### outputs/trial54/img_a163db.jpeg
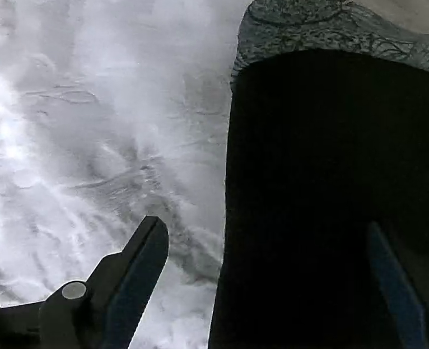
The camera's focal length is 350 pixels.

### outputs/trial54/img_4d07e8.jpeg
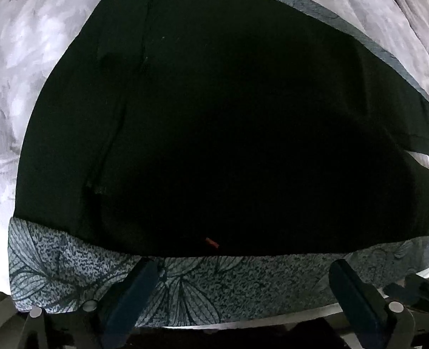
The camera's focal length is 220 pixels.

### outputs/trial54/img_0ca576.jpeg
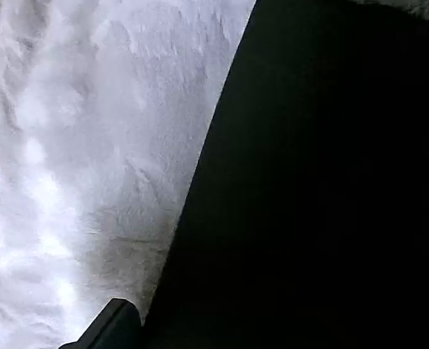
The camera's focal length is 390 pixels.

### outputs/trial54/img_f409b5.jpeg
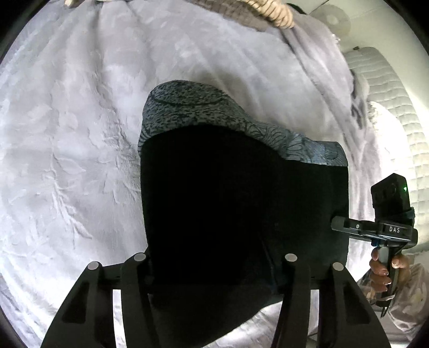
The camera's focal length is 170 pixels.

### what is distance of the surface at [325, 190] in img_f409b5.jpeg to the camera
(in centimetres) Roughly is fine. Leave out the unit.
17

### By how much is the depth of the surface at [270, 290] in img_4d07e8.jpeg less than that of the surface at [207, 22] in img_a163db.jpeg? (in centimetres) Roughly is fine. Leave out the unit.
8

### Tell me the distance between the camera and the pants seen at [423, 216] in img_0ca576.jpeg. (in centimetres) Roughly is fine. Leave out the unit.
11

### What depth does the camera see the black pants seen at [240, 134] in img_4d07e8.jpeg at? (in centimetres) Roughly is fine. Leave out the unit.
16

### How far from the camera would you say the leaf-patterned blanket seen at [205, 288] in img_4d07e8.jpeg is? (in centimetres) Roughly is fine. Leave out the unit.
12

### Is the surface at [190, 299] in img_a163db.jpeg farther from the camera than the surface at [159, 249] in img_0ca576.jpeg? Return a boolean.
True

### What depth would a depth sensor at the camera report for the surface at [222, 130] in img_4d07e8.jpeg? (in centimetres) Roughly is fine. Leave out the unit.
16

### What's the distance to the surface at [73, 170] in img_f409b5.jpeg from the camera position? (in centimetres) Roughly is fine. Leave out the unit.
12

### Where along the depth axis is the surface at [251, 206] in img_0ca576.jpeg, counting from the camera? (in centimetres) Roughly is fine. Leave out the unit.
13

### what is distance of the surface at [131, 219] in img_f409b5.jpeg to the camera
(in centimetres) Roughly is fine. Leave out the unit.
14

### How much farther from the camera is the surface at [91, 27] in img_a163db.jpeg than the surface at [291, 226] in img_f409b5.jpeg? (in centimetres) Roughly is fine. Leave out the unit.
6

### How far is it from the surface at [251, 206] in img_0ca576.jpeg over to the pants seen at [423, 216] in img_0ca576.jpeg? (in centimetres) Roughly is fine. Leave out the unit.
6

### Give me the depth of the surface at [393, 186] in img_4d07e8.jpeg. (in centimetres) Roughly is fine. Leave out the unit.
18

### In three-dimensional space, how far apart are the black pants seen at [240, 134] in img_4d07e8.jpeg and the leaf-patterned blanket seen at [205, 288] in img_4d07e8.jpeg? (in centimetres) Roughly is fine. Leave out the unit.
11

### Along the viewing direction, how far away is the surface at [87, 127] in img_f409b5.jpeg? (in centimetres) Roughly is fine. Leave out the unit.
12

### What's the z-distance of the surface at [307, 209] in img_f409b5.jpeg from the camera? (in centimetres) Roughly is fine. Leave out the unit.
16

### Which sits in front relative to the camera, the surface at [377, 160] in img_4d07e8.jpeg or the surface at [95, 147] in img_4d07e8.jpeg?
surface at [95, 147] in img_4d07e8.jpeg

